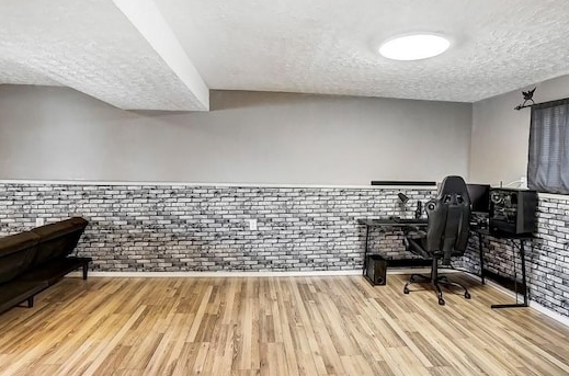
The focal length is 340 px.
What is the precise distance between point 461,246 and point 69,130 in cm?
490

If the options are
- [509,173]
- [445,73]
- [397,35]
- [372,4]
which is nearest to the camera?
[372,4]

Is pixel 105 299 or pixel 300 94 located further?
pixel 300 94

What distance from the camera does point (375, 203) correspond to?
4.63 meters

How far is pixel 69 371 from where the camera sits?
2.42 meters

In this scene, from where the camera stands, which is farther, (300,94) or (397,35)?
(300,94)

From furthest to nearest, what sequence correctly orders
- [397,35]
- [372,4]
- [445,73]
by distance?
[445,73] → [397,35] → [372,4]

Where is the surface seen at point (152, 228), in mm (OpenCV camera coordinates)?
(-1687, 521, 4460)

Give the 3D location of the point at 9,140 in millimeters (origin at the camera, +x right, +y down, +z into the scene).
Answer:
(-3389, -584, 4322)

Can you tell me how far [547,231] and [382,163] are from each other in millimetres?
2001

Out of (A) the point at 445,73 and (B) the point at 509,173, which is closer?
(A) the point at 445,73

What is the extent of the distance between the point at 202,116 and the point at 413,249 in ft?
10.1

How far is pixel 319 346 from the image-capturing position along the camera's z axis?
2710mm

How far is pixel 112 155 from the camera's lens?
14.5 feet

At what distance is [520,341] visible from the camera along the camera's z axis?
2795mm

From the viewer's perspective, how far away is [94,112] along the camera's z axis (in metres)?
4.37

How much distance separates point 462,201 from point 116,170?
164 inches

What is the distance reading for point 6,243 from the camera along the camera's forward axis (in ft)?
9.51

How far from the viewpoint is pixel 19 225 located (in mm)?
4356

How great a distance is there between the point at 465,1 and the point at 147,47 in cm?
194

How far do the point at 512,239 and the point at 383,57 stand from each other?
2.28m

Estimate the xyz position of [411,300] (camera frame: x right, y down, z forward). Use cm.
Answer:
(138, 122, 366)

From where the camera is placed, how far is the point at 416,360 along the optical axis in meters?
2.52
